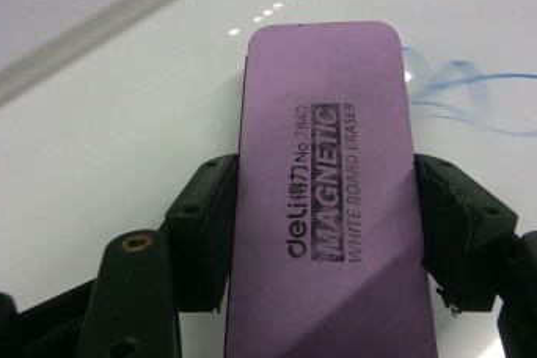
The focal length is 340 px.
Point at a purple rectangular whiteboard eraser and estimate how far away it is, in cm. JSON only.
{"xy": [330, 299], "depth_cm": 7.7}
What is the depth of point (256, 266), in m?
0.081
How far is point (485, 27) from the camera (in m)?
0.144
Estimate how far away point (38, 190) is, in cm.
13.4
